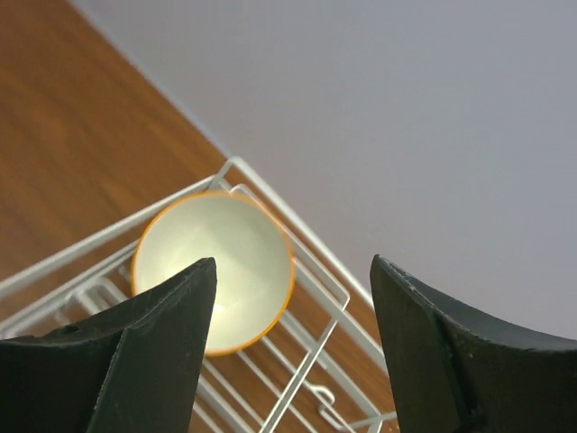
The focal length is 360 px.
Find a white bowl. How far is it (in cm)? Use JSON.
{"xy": [223, 225], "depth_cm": 26.6}
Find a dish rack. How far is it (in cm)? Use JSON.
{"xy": [91, 292], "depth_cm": 28.9}
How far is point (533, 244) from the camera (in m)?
0.37
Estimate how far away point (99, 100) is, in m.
0.40
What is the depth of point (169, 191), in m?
0.39
